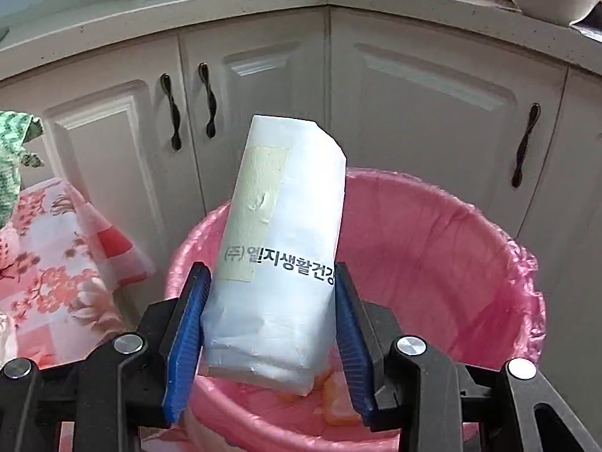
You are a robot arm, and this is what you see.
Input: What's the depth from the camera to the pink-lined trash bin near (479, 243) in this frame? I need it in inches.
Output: roughly 9.8in
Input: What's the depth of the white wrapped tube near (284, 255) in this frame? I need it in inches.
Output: roughly 4.1in
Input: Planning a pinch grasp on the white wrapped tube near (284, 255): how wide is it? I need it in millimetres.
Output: roughly 35mm
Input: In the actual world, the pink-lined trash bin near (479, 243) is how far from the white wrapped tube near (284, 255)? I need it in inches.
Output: roughly 8.4in
